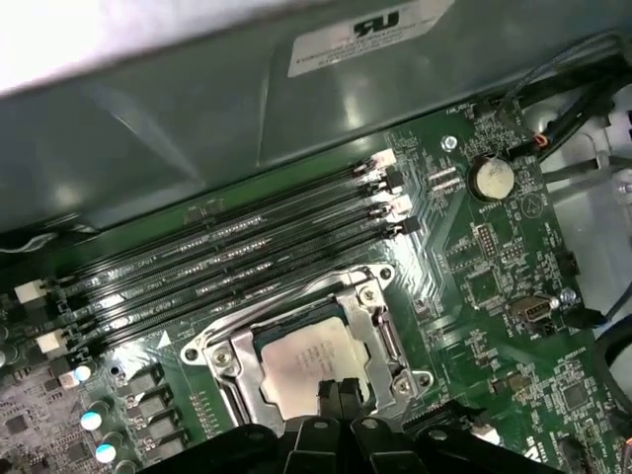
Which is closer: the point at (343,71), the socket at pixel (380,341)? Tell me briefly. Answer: The point at (343,71) is closer to the camera.
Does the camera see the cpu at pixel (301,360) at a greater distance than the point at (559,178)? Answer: no
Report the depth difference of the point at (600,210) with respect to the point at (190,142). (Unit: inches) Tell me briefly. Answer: Roughly 4.8 inches farther from the camera.
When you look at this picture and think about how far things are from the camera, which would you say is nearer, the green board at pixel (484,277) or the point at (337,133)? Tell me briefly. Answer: I'd say the point at (337,133).
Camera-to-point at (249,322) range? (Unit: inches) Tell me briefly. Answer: It's about 6.7 inches away.
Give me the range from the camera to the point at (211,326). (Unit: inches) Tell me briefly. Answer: Around 6.7 inches.
